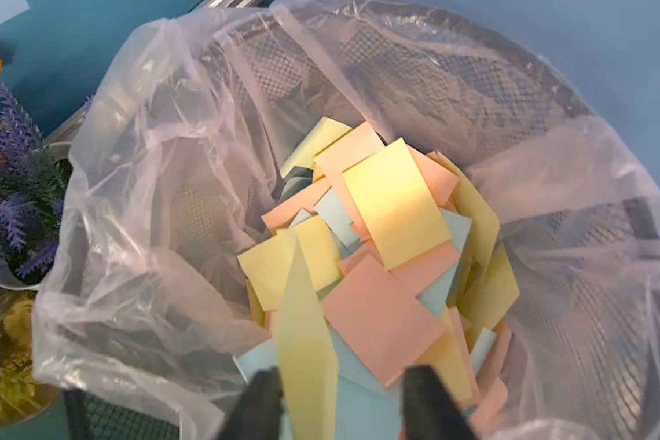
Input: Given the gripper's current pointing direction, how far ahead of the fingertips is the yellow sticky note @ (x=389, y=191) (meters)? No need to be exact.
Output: Roughly 0.16 m.
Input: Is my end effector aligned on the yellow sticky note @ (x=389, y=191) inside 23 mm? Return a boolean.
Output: false
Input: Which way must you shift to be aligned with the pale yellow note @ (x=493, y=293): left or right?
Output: right
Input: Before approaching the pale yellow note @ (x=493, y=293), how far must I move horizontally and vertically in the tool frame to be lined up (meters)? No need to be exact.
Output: The alignment correction needed for the pale yellow note @ (x=493, y=293) in the gripper's own frame is 0.10 m to the right and 0.07 m down.
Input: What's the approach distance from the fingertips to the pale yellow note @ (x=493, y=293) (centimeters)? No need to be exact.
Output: 12 cm or so.
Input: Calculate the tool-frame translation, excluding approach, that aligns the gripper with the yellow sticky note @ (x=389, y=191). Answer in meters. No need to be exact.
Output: Move 0.04 m to the right and 0.03 m down.
